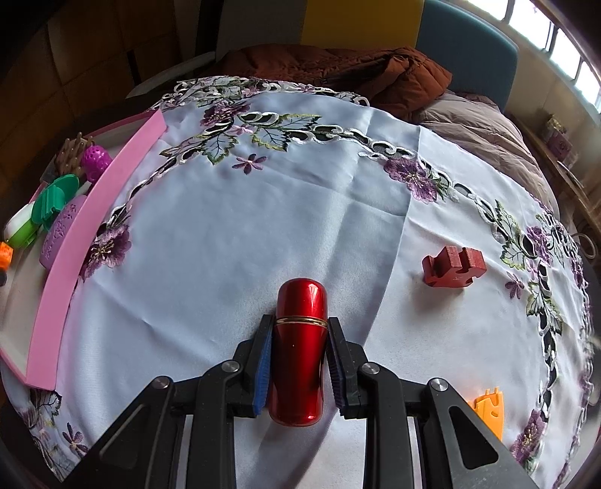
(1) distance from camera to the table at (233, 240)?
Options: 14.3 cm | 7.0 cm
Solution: 14.3 cm
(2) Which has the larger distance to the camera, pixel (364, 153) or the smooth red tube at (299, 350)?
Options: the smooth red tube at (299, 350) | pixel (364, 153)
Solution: pixel (364, 153)
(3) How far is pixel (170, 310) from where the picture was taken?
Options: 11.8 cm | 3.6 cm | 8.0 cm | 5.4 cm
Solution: 11.8 cm
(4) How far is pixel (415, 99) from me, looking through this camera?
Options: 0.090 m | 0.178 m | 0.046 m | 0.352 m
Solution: 0.352 m
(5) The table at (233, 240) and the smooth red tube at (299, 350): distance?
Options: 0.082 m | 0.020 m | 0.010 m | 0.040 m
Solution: 0.082 m
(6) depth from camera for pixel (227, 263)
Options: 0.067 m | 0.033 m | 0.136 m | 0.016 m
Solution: 0.136 m
